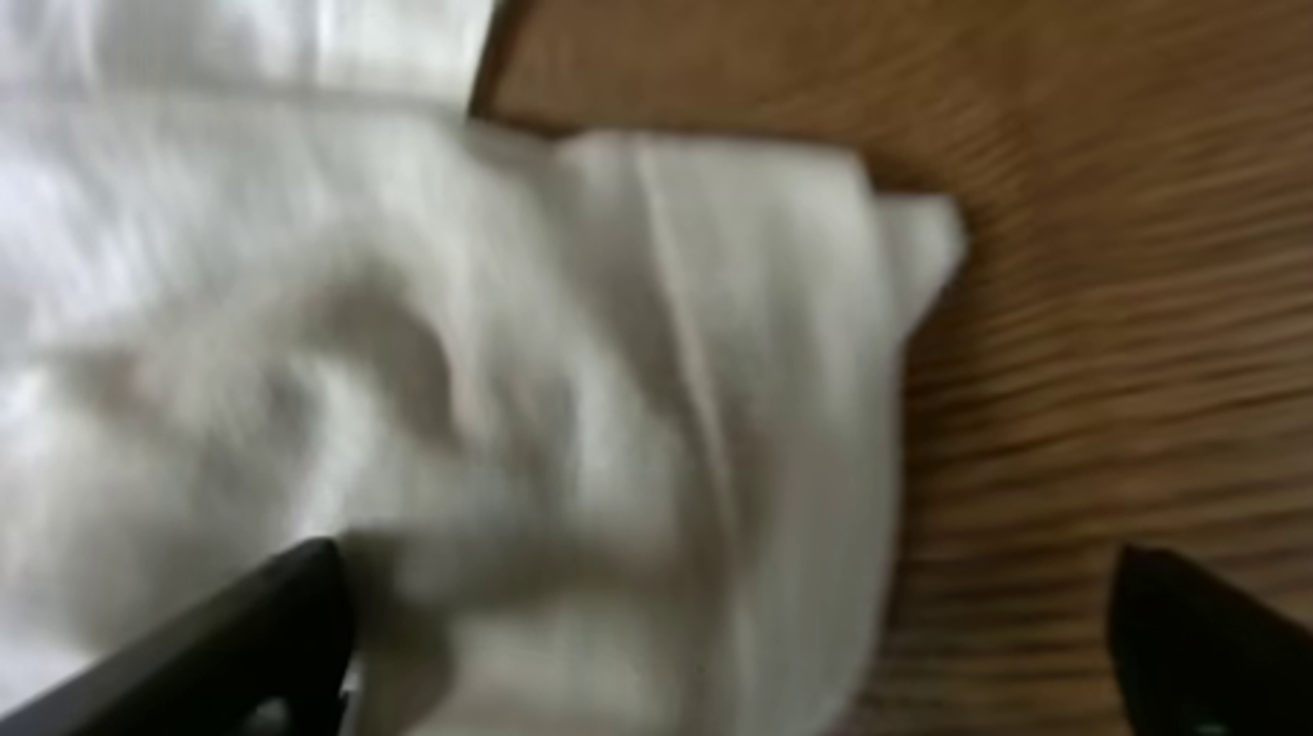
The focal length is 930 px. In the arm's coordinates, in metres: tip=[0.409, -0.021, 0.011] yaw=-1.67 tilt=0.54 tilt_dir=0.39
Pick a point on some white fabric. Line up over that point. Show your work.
White fabric: at (249, 323)
Where the gripper would land: (783, 549)
Gap right in the picture ~ -0.067 m
Gap up in the picture ~ 0.026 m
Picture right, in the arm's axes = (cos(yaw), sin(yaw)) = (cos(-1.67), sin(-1.67)) = (-0.099, -0.995)
Picture up, in the arm's axes = (-sin(yaw), cos(yaw)) = (0.995, -0.099)
Move = gap right * picture right + gap up * picture up = -0.067 * (-0.099, -0.995) + 0.026 * (0.995, -0.099) = (0.033, 0.064) m
New position = tip + move = (0.409, -0.021) + (0.033, 0.064) = (0.442, 0.043) m
Length of the move = sqrt(0.033**2 + 0.064**2) = 0.072 m
Lined up already (within 0.02 m)? 0.072 >= 0.02, so no
